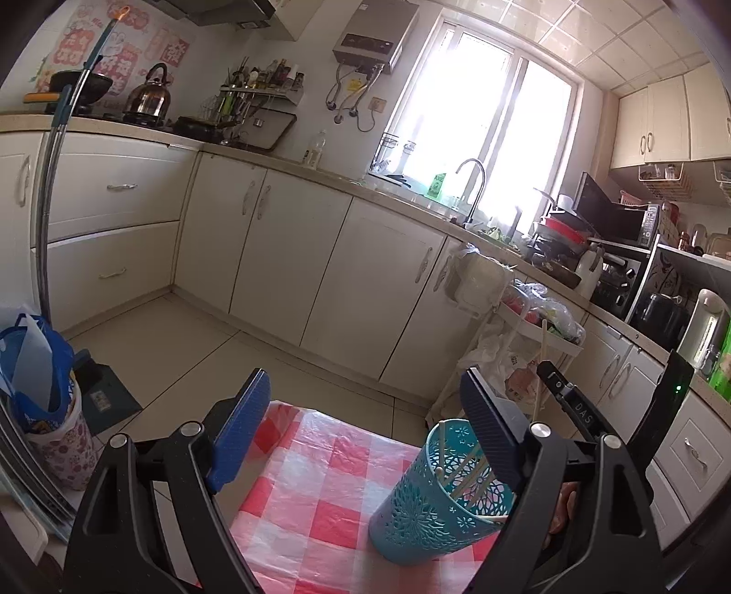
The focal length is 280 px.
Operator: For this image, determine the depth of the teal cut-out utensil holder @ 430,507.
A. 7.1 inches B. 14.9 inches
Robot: A
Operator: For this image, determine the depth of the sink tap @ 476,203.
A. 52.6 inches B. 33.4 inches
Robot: A
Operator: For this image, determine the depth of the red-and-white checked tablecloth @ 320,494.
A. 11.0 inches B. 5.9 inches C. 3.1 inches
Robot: A
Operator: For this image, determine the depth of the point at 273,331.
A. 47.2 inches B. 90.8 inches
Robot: A
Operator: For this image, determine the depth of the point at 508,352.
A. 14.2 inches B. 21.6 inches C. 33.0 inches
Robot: C
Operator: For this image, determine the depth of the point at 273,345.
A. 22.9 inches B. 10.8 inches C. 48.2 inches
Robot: C
